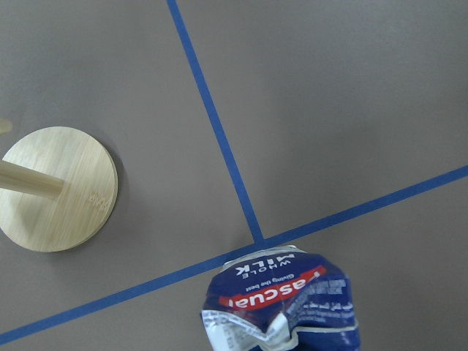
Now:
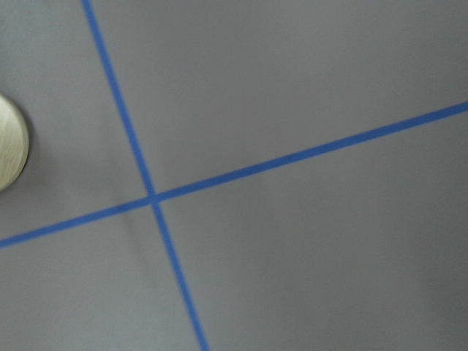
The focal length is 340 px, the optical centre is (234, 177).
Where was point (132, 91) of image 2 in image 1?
[234, 128]
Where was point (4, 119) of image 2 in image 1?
[94, 161]
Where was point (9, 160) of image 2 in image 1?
[96, 207]
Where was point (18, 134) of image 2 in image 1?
[109, 177]
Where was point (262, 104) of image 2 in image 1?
[376, 136]
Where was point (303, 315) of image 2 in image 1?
out of view
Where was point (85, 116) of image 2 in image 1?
[183, 157]
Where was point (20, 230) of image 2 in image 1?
[98, 293]
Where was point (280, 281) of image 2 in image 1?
[422, 341]
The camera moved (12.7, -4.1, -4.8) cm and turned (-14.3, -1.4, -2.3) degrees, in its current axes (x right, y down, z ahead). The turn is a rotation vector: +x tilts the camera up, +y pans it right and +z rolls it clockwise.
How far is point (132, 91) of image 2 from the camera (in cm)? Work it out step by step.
Match in image 1: (234, 128)
Lens distortion: small
With the camera's turn undone = (234, 128) rotated by (14.3, 1.4, 2.3) degrees = (247, 36)
Parallax in x = 247 - 132 = 115 px
Pixels from centre = 247 - 234 = 13 px
Depth = (focal length × move right - pixels from centre × move ahead) / parallax = (340 × 12.7 - 13 × (-4.8)) / 115 = (4318 - (-62.4)) / 115 = 4380.4 / 115 = 38.1 cm
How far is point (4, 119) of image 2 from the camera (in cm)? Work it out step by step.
Match in image 1: (94, 161)
Lens distortion: small
With the camera's turn undone = (94, 161) rotated by (14.3, 1.4, 2.3) degrees = (100, 68)
Parallax in x = 100 - 4 = 96 px
Pixels from centre = 100 - 234 = -134 px
Depth = (focal length × move right - pixels from centre × move ahead) / parallax = (340 × 12.7 - (-134) × (-4.8)) / 96 = (4318 - 643.2) / 96 = 3674.8 / 96 = 38.3 cm
